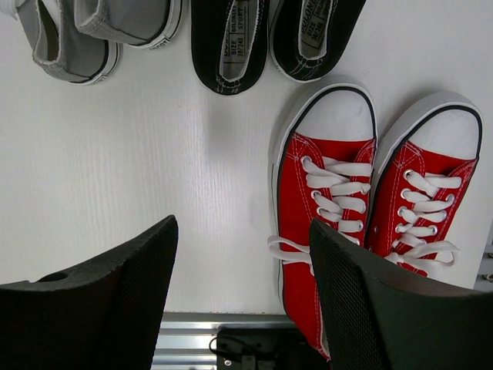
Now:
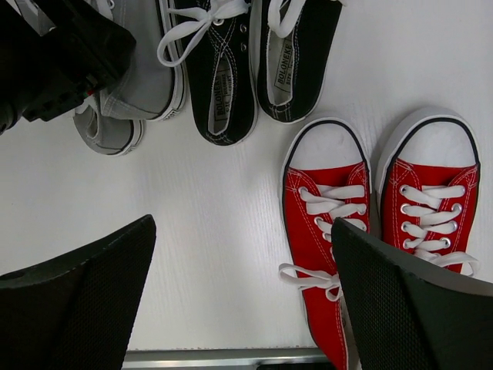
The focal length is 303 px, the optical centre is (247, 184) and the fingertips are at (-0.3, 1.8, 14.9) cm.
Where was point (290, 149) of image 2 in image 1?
[301, 112]
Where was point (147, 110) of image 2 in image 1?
[135, 35]
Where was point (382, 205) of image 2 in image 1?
[379, 185]
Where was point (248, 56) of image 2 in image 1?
out of view
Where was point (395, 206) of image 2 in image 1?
[396, 189]
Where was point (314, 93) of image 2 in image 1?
[338, 52]
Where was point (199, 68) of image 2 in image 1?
[213, 0]
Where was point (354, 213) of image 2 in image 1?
[357, 192]
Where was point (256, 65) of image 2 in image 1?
[275, 3]
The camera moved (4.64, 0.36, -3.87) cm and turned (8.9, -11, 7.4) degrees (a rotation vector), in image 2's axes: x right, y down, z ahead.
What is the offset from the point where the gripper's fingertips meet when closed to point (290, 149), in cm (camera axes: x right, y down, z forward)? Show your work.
Match in image 1: (301, 112)
Lens distortion: small
Corrected for the turn = (301, 112) rotated by (-8.9, 11, -7.4) degrees = (354, 148)
Parallax in x = 354 - 290 = 64 px
Pixels from centre = 354 - 247 = 107 px
Depth = (focal length * move right - pixels from centre * move ahead) / parallax = (303 * 4.64 - 107 * (-3.87)) / 64 = (1405.92 - (-414.09)) / 64 = 1820.01 / 64 = 28.4 cm
Right of the camera = (x - centre x) * depth / focal length = (290 - 247) * 28.4 / 303 = 4.0 cm
Down from the camera = (y - centre y) * depth / focal length = (149 - 184) * 28.4 / 303 = -3.3 cm
From the fingertips = (right, down, depth) - fingertips = (4.0, -3.3, 28.4) - (-0.3, 1.8, 14.9) = (4.3, -5.1, 13.5) cm
Is that point where the fingertips would close? no
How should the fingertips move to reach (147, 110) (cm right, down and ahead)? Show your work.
Match in image 1: (135, 35)
Lens distortion: small
Corrected for the turn = (135, 35) rotated by (-8.9, 11, -7.4) degrees = (189, 106)
Parallax in x = 189 - 147 = 42 px
Pixels from centre = 189 - 247 = -58 px
Depth = (focal length * move right - pixels from centre * move ahead) / parallax = (303 * 4.64 - (-58) * (-3.87)) / 42 = (1405.92 - 224.46) / 42 = 1181.46 / 42 = 28.1 cm
Right of the camera = (x - centre x) * depth / focal length = (147 - 247) * 28.1 / 303 = -9.3 cm
Down from the camera = (y - centre y) * depth / focal length = (110 - 184) * 28.1 / 303 = -6.9 cm
From the fingertips = (right, down, depth) - fingertips = (-9.3, -6.9, 28.1) - (-0.3, 1.8, 14.9) = (-9.0, -8.7, 13.2) cm
Is that point where the fingertips would close? no
